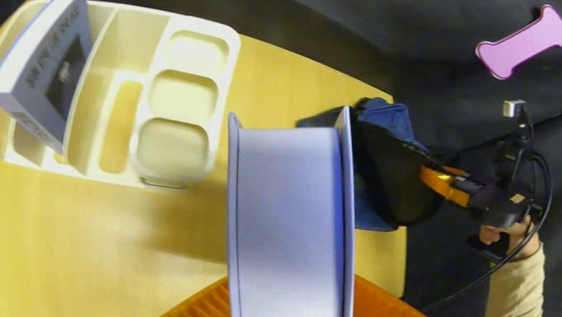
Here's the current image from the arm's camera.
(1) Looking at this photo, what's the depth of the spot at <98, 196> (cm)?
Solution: 32.8cm
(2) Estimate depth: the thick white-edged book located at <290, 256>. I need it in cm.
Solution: 8.1cm
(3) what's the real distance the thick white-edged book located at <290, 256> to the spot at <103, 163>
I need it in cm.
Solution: 39.6cm
